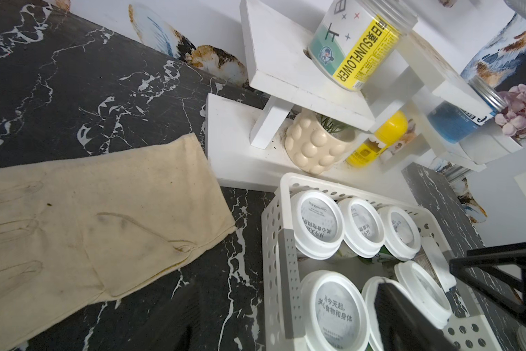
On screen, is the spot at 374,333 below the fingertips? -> yes
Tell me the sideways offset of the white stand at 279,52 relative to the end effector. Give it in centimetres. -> left 1.2 cm
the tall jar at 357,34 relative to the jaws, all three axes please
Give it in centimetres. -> right 6.4 cm, then up 9.3 cm, then forward 19.6 cm
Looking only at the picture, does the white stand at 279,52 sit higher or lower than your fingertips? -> higher
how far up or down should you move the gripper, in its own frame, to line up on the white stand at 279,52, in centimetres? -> up 7.8 cm
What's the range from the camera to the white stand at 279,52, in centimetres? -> 23.0 cm
